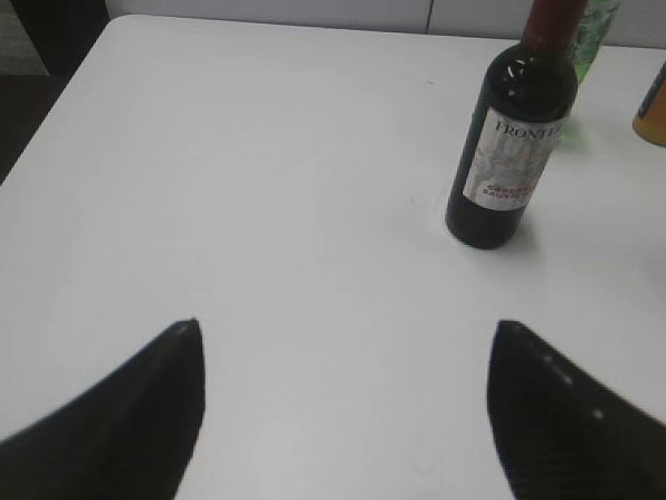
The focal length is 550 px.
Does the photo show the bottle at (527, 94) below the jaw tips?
no
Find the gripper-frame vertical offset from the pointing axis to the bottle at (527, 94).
up by 0.023 m
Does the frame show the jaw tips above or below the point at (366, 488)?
above
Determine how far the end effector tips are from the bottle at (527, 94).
0.276 m
